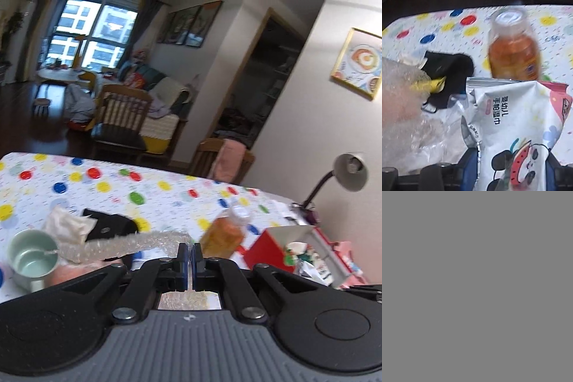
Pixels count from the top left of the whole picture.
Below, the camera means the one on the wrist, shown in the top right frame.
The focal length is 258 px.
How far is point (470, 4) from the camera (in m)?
2.493
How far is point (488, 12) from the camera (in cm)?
69.2
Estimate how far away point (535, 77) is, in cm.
31.1
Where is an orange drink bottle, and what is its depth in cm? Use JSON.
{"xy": [514, 49], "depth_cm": 28.7}
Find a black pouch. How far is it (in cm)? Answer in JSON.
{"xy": [447, 66], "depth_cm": 47.2}
